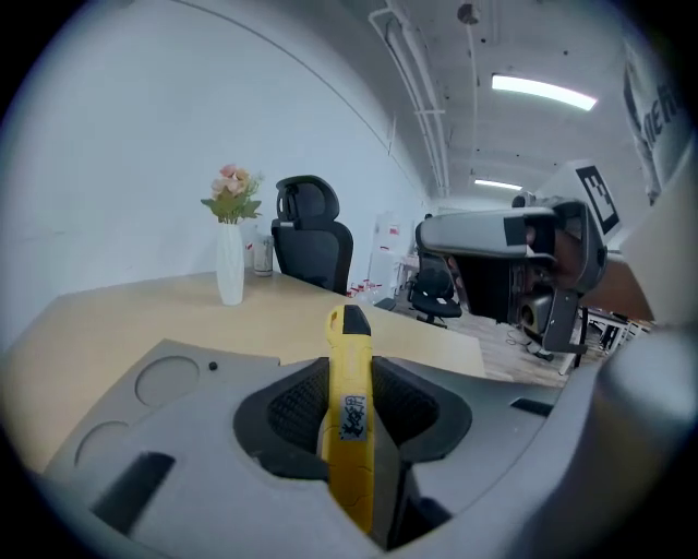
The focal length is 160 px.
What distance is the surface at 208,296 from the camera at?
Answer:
That's 415 mm.
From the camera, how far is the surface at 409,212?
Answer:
About 2959 mm from the camera.
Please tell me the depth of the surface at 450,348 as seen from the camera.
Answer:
297 mm, roughly.
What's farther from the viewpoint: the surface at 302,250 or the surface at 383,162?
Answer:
The surface at 383,162, I'd say.
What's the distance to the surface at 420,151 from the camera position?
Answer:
2845 mm from the camera.
